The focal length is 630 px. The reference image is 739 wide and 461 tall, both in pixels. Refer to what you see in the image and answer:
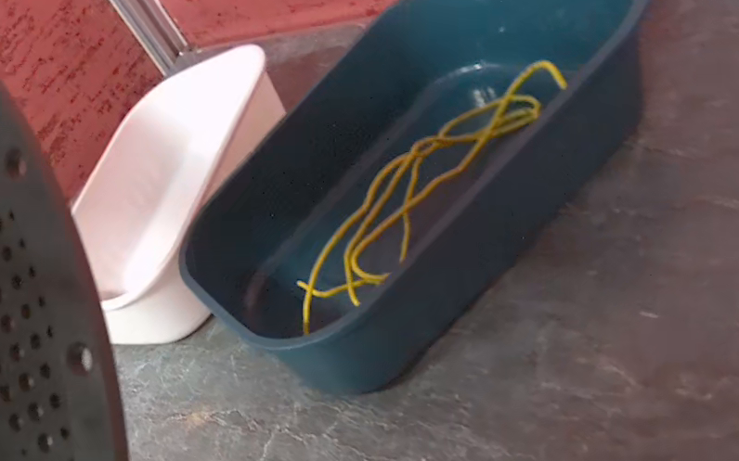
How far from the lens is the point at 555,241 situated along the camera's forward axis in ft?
1.19

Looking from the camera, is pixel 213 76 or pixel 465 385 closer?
pixel 465 385

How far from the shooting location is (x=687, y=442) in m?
0.28

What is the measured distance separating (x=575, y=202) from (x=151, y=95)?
0.37 meters

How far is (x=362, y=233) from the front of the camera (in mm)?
372

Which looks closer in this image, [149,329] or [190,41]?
[149,329]

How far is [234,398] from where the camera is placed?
378 mm

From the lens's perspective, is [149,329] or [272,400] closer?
[272,400]

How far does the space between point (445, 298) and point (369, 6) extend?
0.38 meters

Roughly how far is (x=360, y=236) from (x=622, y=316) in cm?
12.6

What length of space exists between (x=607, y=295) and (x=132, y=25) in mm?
656

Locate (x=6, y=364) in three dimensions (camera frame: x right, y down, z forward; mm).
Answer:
(-55, 18, 85)

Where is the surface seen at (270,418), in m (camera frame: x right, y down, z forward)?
(-0.055, 0.101, 0.357)

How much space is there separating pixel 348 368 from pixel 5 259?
239 mm

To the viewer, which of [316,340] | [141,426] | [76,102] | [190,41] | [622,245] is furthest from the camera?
[190,41]

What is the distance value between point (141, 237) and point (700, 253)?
1.301 feet

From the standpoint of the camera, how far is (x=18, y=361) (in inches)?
3.32

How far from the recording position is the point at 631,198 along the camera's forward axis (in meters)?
0.36

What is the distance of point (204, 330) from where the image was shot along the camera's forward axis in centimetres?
43.1

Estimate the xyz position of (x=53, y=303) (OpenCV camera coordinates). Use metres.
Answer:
(-0.046, 0.009, 0.084)

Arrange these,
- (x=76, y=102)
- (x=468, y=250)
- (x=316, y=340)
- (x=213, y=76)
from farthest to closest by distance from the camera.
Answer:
1. (x=76, y=102)
2. (x=213, y=76)
3. (x=468, y=250)
4. (x=316, y=340)

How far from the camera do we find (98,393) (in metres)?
0.08

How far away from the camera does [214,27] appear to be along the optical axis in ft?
2.54
